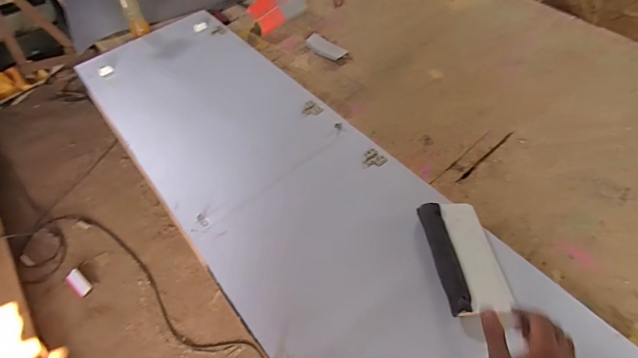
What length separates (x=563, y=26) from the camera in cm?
116.9

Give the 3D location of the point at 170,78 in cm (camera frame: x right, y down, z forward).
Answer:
(-44.7, -30.5, 104.9)

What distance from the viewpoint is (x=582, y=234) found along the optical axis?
0.714m

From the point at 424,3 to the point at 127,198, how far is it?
168.7cm

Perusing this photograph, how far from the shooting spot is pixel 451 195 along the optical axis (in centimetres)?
78.3

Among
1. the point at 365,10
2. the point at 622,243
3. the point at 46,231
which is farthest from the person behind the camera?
the point at 46,231

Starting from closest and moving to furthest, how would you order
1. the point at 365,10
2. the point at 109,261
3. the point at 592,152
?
1. the point at 592,152
2. the point at 365,10
3. the point at 109,261

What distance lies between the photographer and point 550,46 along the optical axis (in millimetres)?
1068

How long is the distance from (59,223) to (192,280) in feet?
3.108

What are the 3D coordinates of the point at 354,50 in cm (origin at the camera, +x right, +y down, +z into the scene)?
(11.3, -41.1, 111.6)

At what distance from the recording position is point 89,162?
2.121 meters

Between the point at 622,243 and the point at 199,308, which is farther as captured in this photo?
the point at 199,308

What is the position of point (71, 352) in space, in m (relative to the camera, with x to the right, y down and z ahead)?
(-1.041, 0.729, 1.461)

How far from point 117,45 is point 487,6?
130.4 cm

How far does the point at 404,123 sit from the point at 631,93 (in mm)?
622

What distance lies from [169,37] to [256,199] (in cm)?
76.3

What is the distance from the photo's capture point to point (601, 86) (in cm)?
94.3

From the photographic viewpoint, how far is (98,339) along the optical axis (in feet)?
4.864

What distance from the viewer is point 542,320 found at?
17.51 inches

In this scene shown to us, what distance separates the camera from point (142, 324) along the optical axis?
1509 mm

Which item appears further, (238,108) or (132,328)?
(132,328)

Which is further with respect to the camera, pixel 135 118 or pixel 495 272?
pixel 135 118

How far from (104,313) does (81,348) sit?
0.488 ft
